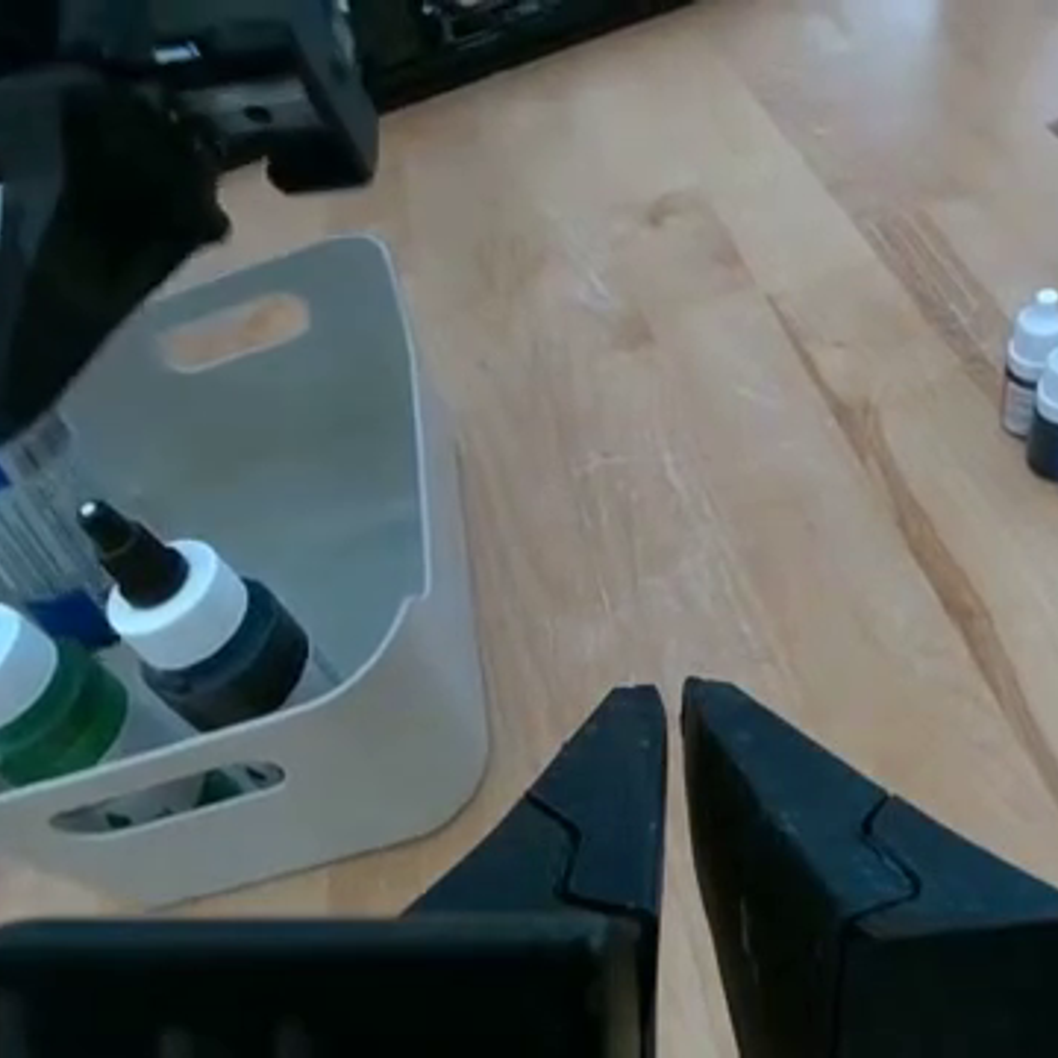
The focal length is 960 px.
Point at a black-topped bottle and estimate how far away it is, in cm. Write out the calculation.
Pixel: (218, 642)
Opposite edges: (141, 663), (234, 570)
Span in pixels = √((234 − 141)² + (663 − 570)²) = 132 px
Actual span ≈ 3.0 cm
Depth = focal length × actual span ÷ span in pixels = 960 × 3.0 ÷ 132 = 21.8 cm
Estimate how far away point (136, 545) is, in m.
0.211
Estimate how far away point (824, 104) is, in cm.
48.0
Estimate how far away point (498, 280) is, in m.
0.453
